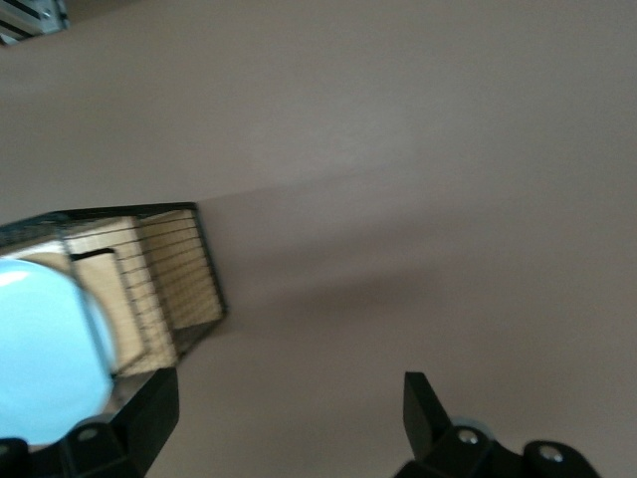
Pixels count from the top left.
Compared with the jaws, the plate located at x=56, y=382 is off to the left.
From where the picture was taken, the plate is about 35.7 cm away.
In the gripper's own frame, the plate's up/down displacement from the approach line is 9.5 cm down.
